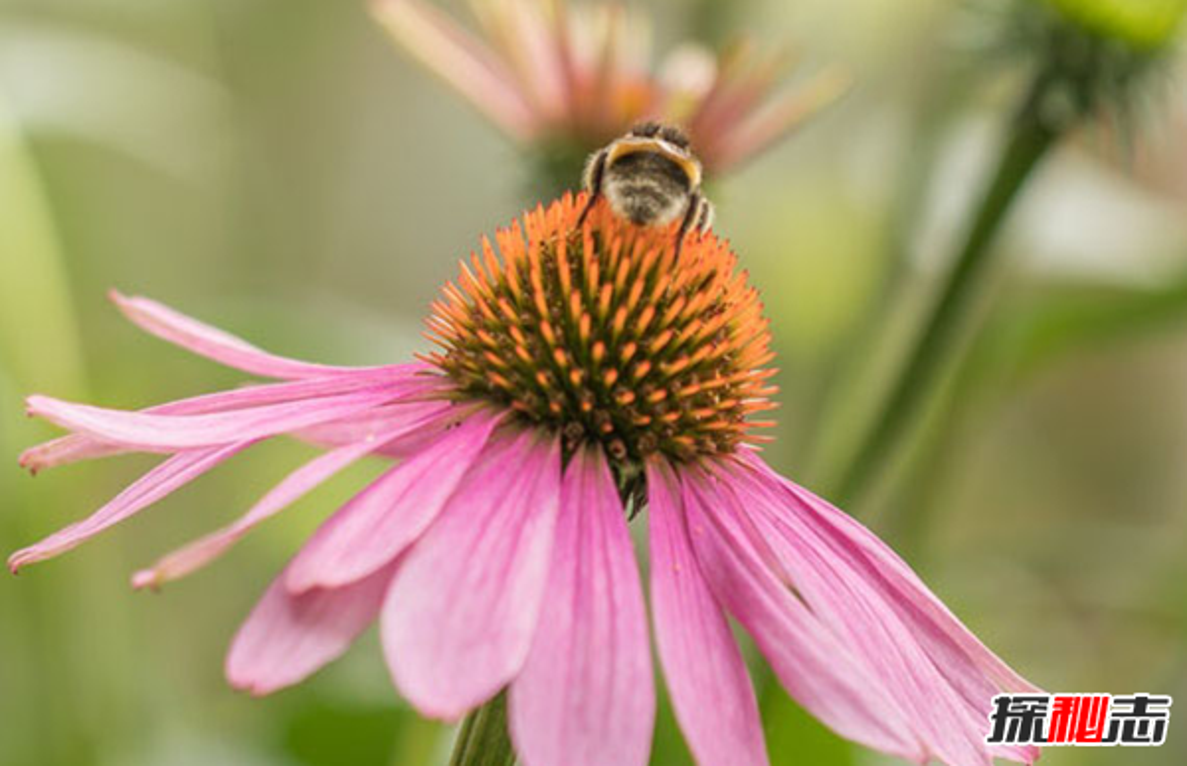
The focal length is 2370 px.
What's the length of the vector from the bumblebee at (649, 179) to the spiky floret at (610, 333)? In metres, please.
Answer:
0.015 m
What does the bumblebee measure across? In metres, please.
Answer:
0.010 m
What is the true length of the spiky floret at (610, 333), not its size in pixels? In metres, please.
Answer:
0.032 m
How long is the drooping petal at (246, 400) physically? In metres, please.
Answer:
0.039 m
